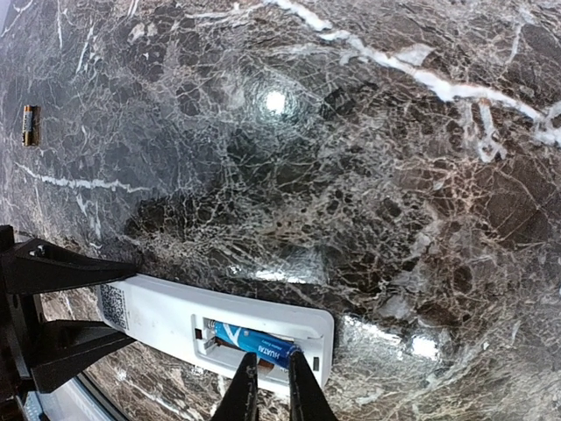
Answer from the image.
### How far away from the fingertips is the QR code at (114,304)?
around 0.114 metres

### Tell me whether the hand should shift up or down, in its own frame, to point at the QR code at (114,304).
down

